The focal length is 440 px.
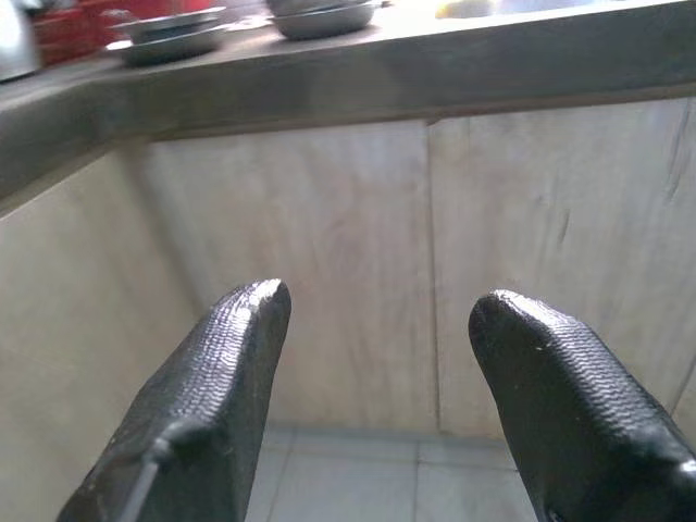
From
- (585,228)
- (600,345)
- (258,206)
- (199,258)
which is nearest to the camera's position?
(600,345)

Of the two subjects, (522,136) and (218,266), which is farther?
(218,266)

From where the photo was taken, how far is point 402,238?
66.6 centimetres

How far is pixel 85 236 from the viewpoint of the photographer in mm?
588

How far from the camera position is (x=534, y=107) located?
50.9 centimetres

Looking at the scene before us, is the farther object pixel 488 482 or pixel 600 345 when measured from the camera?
pixel 488 482

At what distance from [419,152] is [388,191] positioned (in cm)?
7.3

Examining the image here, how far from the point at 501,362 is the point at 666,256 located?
0.650 m

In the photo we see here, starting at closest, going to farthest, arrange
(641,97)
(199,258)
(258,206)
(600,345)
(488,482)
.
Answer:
(600,345)
(641,97)
(258,206)
(199,258)
(488,482)

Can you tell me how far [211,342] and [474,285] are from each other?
2.160 ft

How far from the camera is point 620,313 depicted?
666 mm

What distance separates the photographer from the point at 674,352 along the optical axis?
0.692 meters

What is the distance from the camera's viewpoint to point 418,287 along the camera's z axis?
71.7 centimetres

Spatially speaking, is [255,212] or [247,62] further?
[255,212]

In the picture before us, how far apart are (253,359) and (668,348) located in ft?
2.669

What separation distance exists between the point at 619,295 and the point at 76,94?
80.2 centimetres

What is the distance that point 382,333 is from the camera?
0.793 metres

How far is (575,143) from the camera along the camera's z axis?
533mm

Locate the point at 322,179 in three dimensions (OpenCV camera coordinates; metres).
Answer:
(-0.038, -0.118, 0.632)

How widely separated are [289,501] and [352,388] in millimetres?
270

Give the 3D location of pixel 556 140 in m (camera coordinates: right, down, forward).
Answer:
(0.252, -0.148, 0.535)

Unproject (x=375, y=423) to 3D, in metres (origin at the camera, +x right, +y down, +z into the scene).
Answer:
(0.058, 0.348, 0.956)

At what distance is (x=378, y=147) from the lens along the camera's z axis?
584 mm
